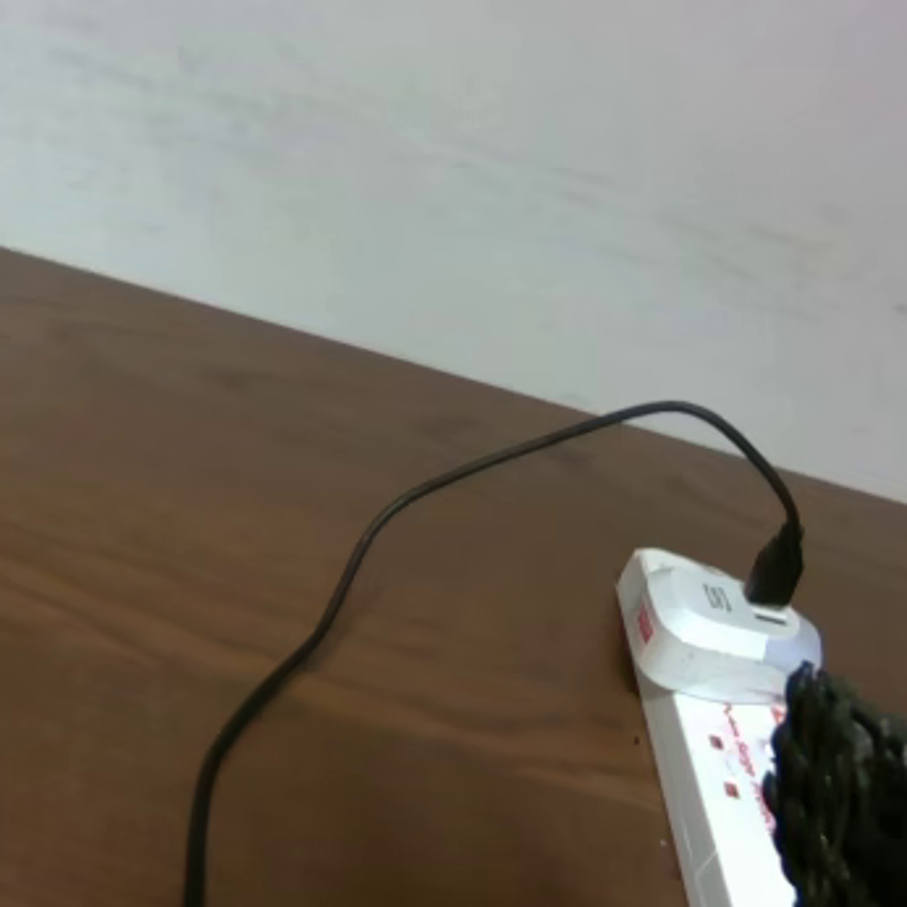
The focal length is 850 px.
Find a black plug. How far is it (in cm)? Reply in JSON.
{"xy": [774, 575], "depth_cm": 33.7}
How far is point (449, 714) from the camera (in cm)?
33.1
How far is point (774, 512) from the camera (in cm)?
53.9
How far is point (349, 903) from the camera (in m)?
0.255
